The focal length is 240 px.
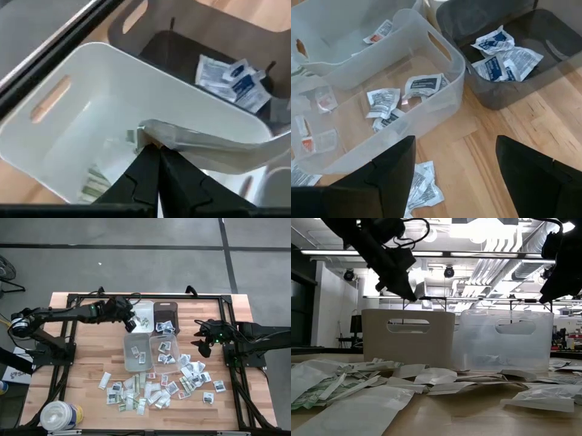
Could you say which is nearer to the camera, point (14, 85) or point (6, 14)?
point (14, 85)

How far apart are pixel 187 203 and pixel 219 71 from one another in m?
0.27

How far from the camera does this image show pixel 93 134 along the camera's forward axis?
0.27m

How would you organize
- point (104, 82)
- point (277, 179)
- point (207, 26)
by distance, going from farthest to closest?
point (207, 26) → point (104, 82) → point (277, 179)

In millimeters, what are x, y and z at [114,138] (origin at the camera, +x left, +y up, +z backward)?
(35, -33, -269)

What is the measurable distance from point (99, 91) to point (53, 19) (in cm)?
155.2

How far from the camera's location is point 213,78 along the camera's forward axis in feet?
1.00

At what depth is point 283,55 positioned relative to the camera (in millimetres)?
294

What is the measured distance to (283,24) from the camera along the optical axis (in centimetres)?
37.9

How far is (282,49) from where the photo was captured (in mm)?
292

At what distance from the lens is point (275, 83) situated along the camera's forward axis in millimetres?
311

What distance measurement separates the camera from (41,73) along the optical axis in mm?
307

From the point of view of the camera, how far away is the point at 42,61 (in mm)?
308

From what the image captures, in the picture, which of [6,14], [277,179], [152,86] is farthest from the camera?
[6,14]

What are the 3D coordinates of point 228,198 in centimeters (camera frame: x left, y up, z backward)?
(-2.1, -2.3, -6.2)

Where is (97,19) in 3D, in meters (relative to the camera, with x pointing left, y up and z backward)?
(0.071, 0.131, -0.358)

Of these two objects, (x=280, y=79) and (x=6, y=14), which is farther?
(x=6, y=14)

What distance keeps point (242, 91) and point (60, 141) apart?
221 mm

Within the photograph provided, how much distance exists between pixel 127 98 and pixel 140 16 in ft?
0.33

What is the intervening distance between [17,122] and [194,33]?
0.25 m

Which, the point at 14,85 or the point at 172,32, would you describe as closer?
the point at 14,85

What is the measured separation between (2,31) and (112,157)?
1.66 m

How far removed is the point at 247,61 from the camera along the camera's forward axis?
1.079 feet
